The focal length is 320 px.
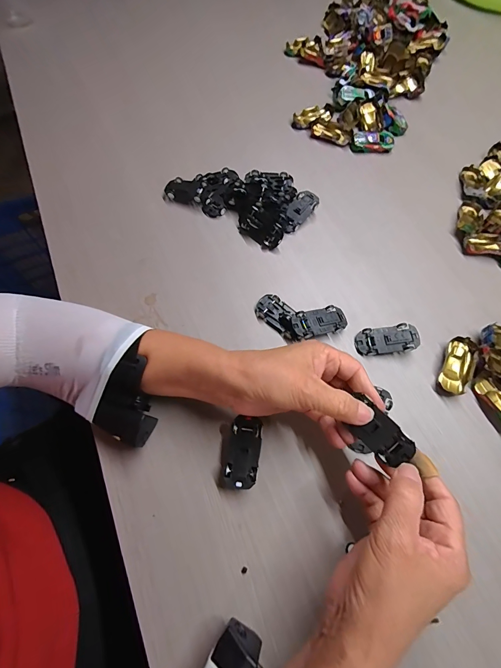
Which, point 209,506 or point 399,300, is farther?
point 399,300

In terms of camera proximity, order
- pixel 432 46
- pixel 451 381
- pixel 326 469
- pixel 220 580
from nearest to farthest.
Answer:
pixel 220 580
pixel 326 469
pixel 451 381
pixel 432 46

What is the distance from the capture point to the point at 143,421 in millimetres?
285

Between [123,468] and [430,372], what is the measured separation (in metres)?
0.34

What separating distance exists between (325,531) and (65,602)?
0.28 metres

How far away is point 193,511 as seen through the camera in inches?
11.44

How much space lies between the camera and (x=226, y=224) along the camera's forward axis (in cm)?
42.8

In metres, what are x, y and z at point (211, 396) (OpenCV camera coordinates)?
(-0.034, 0.055, 0.278)

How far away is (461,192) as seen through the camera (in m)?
0.46

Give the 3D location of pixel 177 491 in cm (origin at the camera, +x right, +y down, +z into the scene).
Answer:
(-6.8, 14.8, 29.7)

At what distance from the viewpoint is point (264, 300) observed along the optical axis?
14.72 inches

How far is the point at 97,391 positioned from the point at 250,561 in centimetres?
20.0

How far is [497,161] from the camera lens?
0.47m

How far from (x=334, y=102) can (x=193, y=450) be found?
572 mm

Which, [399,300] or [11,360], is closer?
[11,360]

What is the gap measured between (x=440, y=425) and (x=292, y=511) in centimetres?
17.6

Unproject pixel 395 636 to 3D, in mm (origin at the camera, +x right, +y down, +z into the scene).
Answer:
(87, 182, 191)

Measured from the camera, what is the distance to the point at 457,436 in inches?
12.64

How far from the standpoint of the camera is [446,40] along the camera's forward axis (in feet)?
1.91

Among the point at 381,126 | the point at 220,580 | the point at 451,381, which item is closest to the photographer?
the point at 220,580

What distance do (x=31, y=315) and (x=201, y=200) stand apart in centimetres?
25.4

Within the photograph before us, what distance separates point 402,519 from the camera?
211 mm

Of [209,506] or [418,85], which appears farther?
[418,85]
